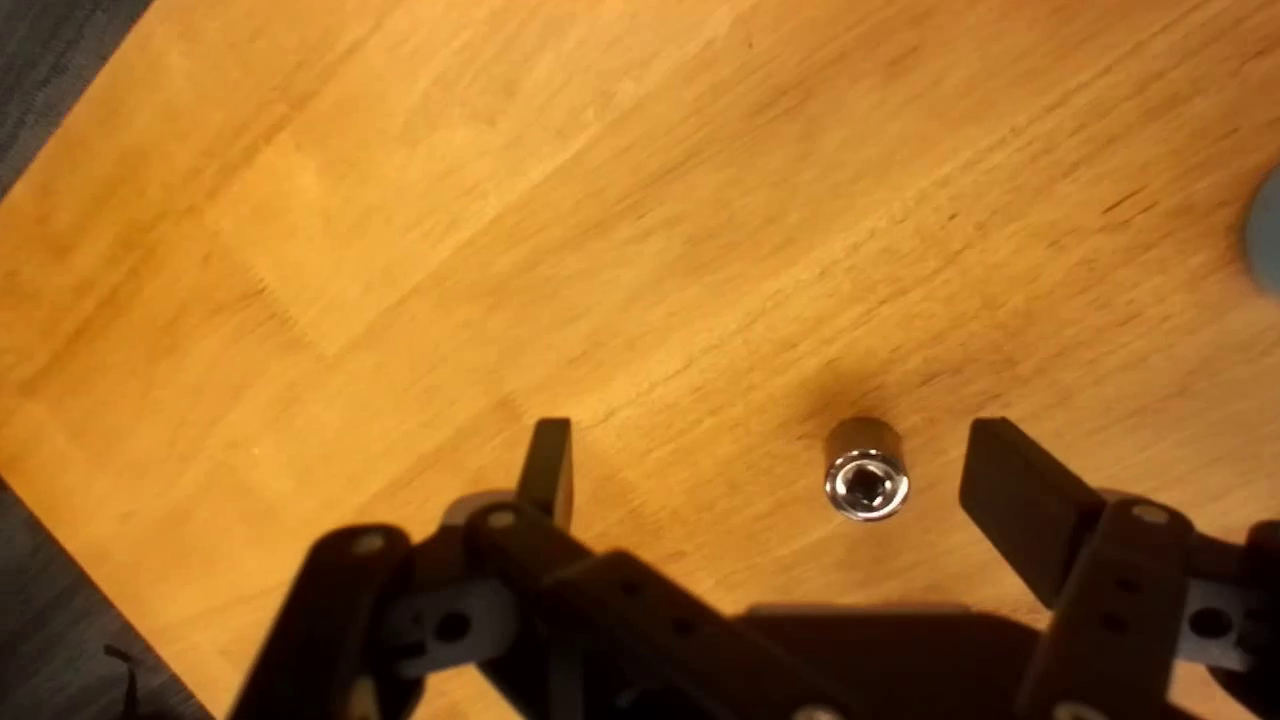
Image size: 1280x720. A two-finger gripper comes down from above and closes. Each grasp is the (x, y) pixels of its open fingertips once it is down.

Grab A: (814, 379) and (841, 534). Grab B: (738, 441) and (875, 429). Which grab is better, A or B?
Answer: A

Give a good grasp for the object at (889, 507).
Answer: [[794, 457], [938, 452]]

